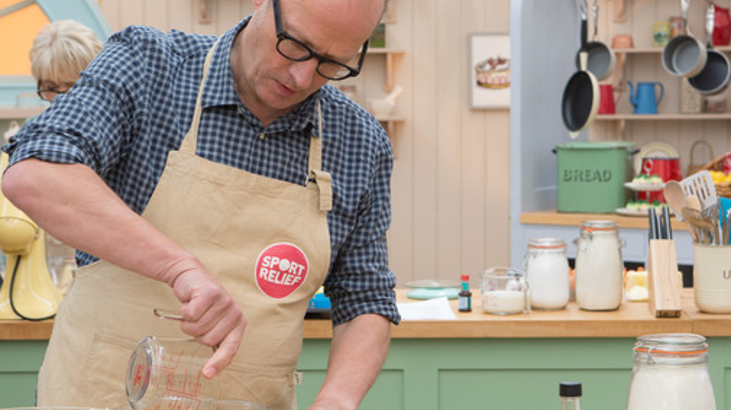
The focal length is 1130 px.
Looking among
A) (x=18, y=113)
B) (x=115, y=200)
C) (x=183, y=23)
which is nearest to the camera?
(x=115, y=200)

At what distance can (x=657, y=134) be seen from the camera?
7367 mm

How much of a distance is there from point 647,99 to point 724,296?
167 inches

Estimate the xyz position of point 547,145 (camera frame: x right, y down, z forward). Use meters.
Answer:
(0.89, -0.29, 5.50)

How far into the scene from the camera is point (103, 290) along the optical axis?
186 centimetres

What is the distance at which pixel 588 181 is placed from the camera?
5.27 meters

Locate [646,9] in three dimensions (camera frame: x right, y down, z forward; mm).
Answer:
(1828, -1273, 7289)

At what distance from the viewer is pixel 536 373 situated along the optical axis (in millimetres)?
3102

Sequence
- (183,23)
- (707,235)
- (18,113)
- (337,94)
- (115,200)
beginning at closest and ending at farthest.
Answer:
(115,200)
(337,94)
(707,235)
(18,113)
(183,23)

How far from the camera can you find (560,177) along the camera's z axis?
17.5 ft

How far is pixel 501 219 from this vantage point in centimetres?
753

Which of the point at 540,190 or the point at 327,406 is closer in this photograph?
the point at 327,406

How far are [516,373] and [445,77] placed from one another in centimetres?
454

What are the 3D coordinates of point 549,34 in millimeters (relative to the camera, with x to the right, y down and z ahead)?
(901, -838, 5509)

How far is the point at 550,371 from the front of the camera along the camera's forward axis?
3.10 metres

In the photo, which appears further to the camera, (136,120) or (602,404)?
(602,404)

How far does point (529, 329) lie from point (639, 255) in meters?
2.14

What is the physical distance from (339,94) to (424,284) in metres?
1.82

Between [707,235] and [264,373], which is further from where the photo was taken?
[707,235]

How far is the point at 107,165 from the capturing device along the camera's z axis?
178 cm

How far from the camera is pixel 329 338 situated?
3126mm

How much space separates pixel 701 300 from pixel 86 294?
1828 millimetres

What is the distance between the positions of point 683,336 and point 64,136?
3.07 feet
